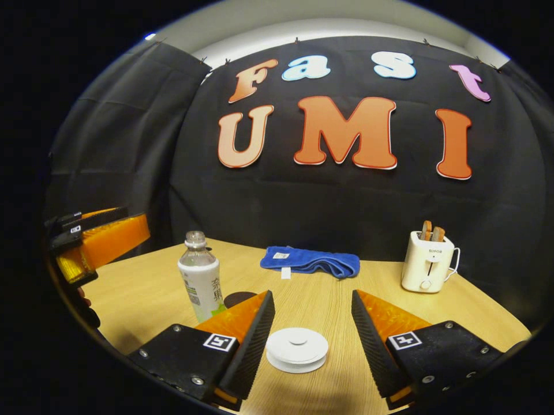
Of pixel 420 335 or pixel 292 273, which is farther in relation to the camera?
pixel 292 273

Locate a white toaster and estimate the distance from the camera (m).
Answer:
(427, 268), 0.356 m

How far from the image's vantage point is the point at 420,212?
532 millimetres

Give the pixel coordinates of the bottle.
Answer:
(200,282)

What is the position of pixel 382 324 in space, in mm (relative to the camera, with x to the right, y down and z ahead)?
(57, 74, 75)

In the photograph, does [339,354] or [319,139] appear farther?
[319,139]

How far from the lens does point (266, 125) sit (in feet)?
2.337

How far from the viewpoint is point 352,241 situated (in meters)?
0.663

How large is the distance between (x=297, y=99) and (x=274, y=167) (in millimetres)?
333

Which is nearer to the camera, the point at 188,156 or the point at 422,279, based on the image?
the point at 422,279

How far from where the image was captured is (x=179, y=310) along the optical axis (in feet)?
1.110

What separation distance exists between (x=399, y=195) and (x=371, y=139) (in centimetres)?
24.3

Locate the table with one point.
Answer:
(142, 294)

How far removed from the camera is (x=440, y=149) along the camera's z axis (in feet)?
1.474

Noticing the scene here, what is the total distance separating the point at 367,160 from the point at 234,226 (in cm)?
64.9

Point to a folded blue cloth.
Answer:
[311, 262]

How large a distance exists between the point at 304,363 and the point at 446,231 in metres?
0.698

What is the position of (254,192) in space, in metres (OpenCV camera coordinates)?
(-0.093, -0.072, 0.788)

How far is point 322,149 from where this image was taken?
63.9cm

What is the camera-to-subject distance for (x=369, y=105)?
1.723ft

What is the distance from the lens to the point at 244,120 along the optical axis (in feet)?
2.468
